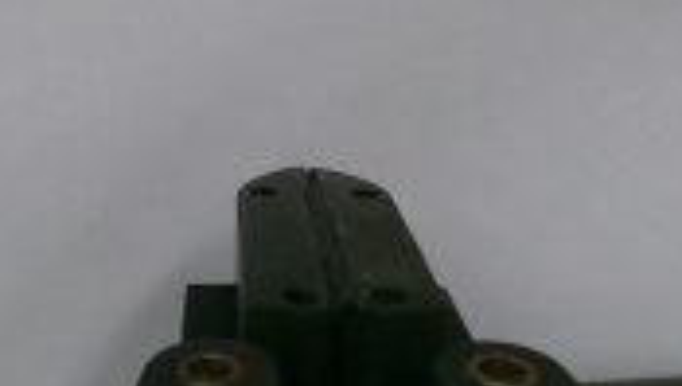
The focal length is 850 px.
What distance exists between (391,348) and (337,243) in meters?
0.016

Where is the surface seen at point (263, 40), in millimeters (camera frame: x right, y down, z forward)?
(-13, -24, 138)

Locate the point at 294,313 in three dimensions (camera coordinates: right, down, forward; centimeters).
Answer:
(-0.4, 1.1, 7.8)

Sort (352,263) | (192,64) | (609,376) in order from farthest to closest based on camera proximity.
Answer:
(192,64) → (609,376) → (352,263)

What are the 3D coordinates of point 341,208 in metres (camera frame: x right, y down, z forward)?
(0.000, 0.002, 0.098)

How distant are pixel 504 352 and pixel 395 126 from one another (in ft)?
0.196

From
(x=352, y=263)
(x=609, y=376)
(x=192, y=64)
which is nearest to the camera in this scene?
(x=352, y=263)

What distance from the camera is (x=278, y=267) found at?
3.33 inches

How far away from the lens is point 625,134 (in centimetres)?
13.0

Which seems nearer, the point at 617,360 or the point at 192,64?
the point at 617,360

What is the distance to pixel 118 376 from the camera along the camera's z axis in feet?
0.371

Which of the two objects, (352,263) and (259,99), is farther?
(259,99)

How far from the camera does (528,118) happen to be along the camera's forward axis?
13.1cm

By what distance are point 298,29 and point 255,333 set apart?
2.85 inches

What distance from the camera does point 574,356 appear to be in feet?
0.377

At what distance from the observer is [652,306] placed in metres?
0.118

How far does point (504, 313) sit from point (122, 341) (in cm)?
5.3

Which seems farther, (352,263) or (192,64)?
(192,64)

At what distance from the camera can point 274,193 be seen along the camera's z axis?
0.340 feet

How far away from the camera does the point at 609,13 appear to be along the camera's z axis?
0.459 feet

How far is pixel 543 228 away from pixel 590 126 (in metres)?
0.018

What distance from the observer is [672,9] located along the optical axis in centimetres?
14.0

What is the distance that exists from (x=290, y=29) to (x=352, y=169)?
0.028m
